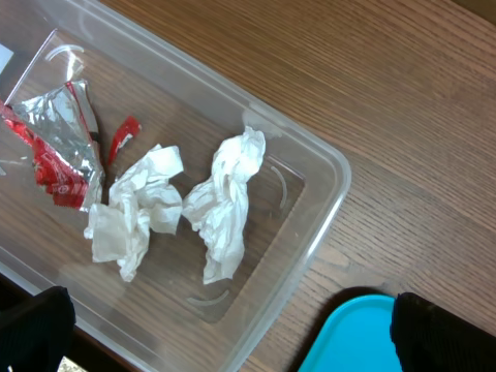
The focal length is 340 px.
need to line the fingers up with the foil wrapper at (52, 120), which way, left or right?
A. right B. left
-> B.
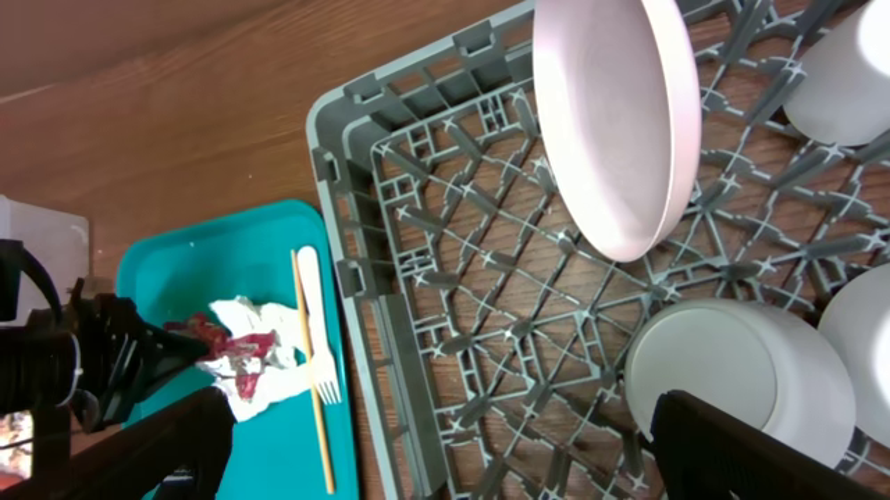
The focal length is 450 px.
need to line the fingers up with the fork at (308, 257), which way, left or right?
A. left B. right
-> A.
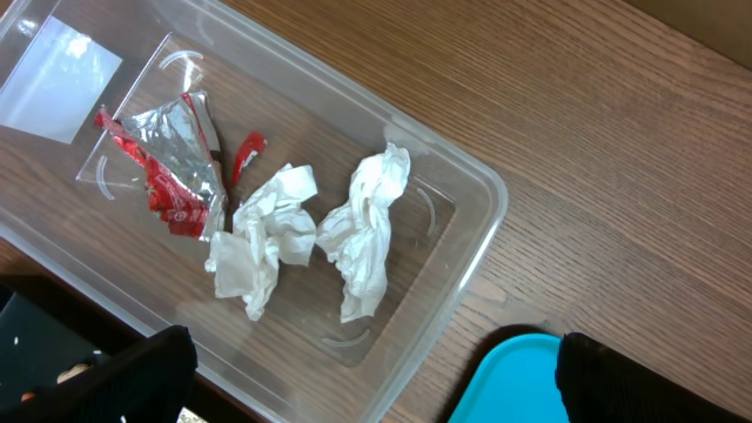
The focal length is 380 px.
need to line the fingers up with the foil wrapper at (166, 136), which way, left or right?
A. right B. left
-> B.
